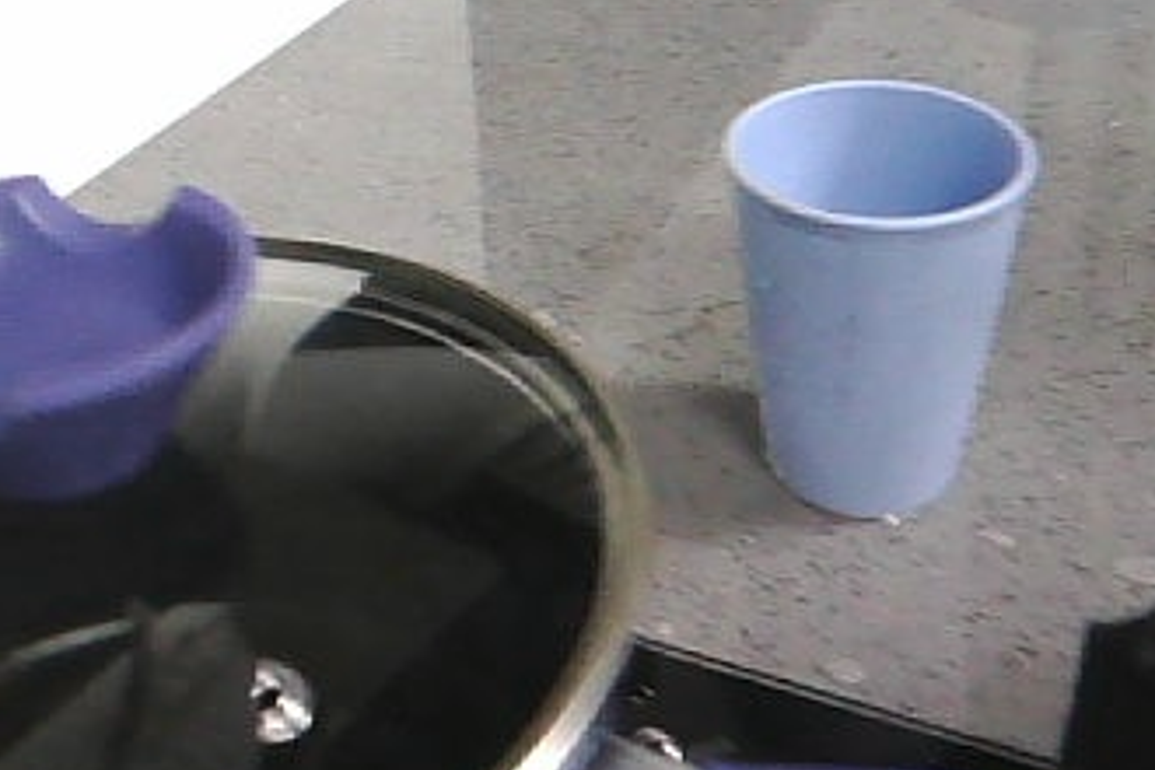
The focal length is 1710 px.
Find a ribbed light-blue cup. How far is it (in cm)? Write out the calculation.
Location: (880, 190)
Endpoints: (794, 487), (902, 81)
Span in pixels = √((902 - 794)² + (487 - 81)²) = 420 px
Real span ≈ 12.2 cm
Distance from the camera = focal length · real span / span in pixels = 1710 · 12.2 / 420 = 49.7 cm
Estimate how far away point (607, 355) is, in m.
0.559
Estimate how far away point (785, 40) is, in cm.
76.6
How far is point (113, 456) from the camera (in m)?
0.238
